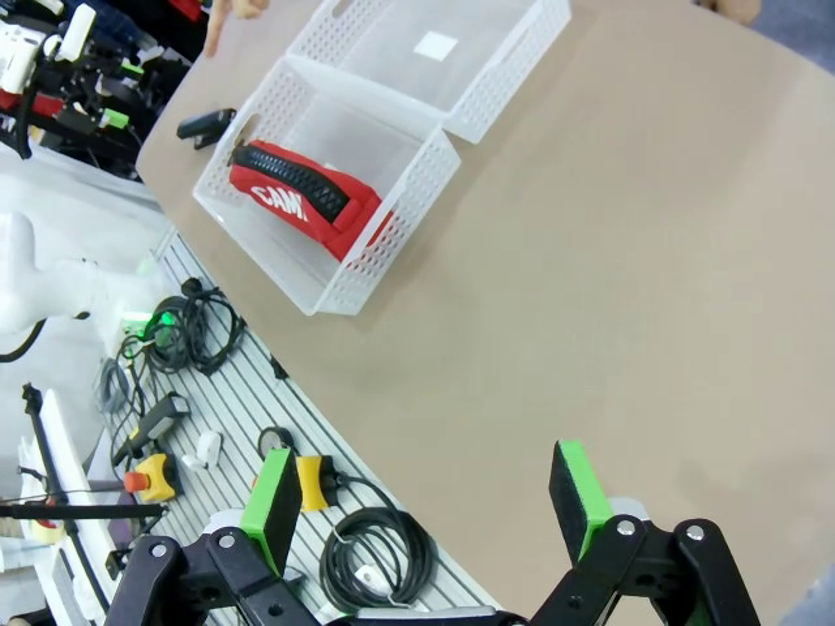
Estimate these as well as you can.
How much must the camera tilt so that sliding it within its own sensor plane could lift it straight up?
60°.
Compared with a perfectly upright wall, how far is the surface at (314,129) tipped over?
89°.
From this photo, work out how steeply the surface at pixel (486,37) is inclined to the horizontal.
1°.
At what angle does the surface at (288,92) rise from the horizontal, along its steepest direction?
84°.
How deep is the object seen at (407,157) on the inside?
7.1 centimetres.
